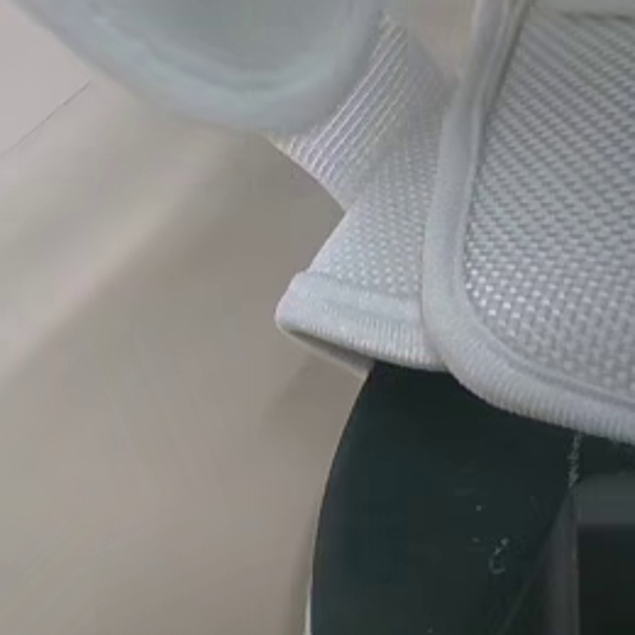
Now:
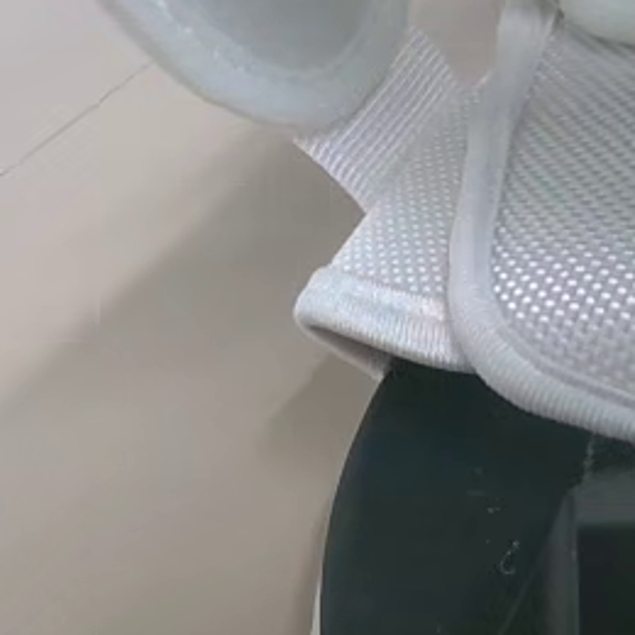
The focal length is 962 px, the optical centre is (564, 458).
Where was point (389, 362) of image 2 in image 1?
[369, 363]
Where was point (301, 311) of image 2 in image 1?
[282, 316]
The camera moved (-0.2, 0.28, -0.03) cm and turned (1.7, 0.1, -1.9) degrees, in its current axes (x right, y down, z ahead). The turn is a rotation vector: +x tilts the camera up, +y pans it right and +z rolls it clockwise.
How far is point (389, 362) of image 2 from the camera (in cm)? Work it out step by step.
Same point in image 1: (369, 363)
Lens distortion: small
With the camera's turn undone = (369, 363) rotated by (-1.7, -0.1, 1.9) degrees = (371, 385)
Shift in y = 385 - 362 = 23 px
Pixels from centre = 385 - 458 = -73 px
Depth = (focal length * move down - pixels from centre * move ahead) / shift = (962 * 0.28 - (-73) * (-0.03)) / 23 = (269.36 - 2.19) / 23 = 267.17 / 23 = 11.6 cm
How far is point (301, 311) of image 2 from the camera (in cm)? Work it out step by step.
Same point in image 1: (282, 316)
Lens distortion: small
With the camera's turn undone = (282, 316) rotated by (-1.7, -0.1, 1.9) degrees = (286, 336)
Shift in y = 336 - 311 = 25 px
Pixels from centre = 336 - 458 = -122 px
Depth = (focal length * move down - pixels from centre * move ahead) / shift = (962 * 0.28 - (-122) * (-0.03)) / 25 = (269.36 - 3.66) / 25 = 265.7 / 25 = 10.6 cm
